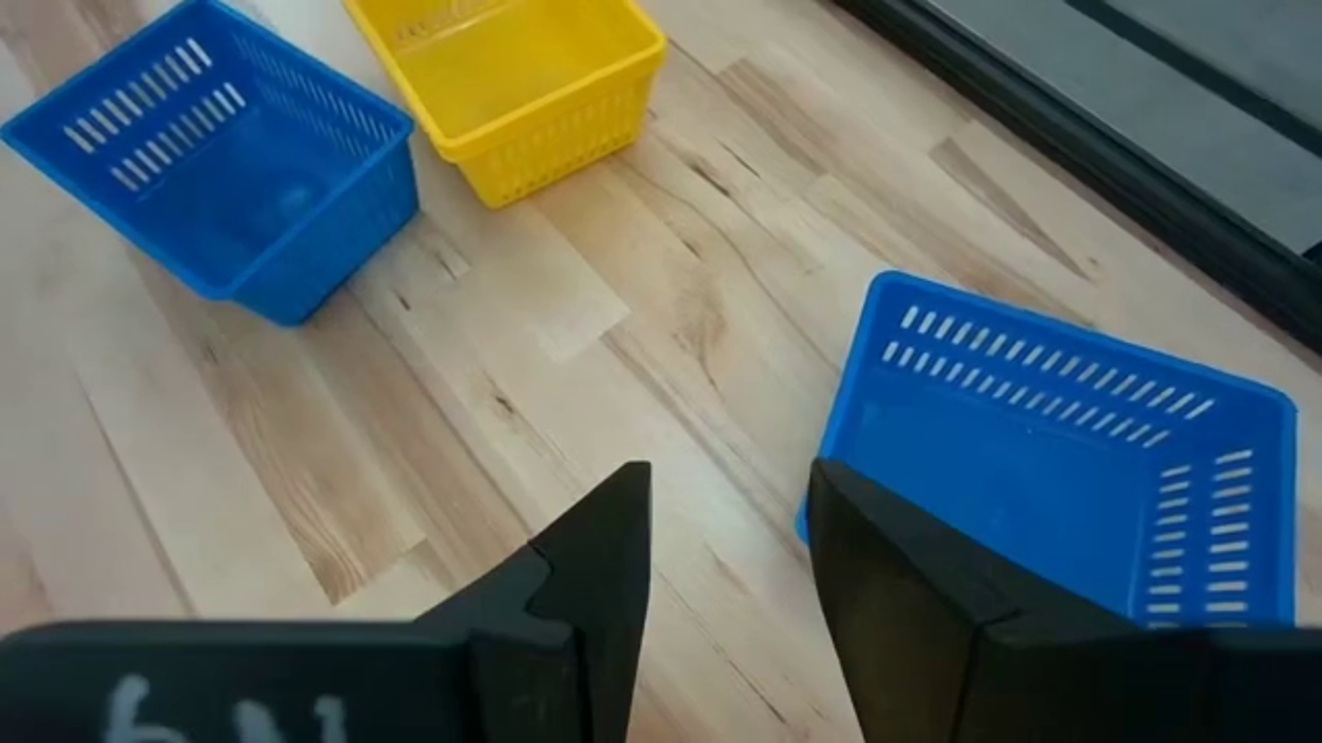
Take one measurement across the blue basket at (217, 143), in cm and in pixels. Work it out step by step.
Physical span ~ 15.7 cm
Edge pixels: (111, 54), (368, 256)
Apparent span = sqrt((368 - 111)**2 + (256 - 54)**2) = 327 px
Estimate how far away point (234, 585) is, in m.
0.27
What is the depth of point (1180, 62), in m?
1.47
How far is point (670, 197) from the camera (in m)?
0.35
